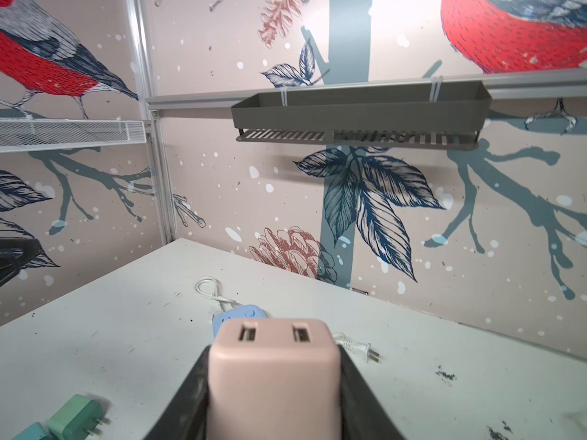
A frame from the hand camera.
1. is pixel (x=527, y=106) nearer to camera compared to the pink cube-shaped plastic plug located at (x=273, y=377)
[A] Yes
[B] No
[B] No
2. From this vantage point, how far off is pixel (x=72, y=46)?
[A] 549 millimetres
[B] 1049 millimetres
[A] 549 millimetres
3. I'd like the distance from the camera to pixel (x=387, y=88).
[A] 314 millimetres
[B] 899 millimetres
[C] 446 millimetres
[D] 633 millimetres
[C] 446 millimetres
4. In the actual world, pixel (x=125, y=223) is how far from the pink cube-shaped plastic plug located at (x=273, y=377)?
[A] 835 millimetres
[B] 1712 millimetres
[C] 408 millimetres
[A] 835 millimetres
